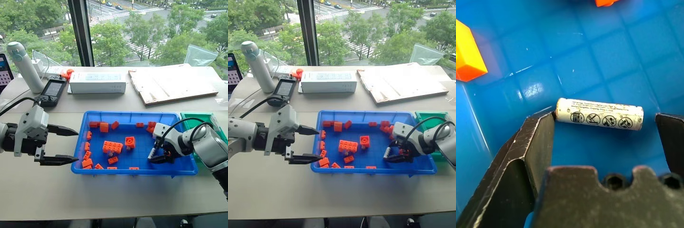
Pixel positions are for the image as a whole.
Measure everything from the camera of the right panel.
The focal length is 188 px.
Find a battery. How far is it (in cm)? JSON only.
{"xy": [600, 115], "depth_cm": 9.7}
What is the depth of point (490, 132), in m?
0.105
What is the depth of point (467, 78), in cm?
10.4
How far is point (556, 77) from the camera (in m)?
0.108
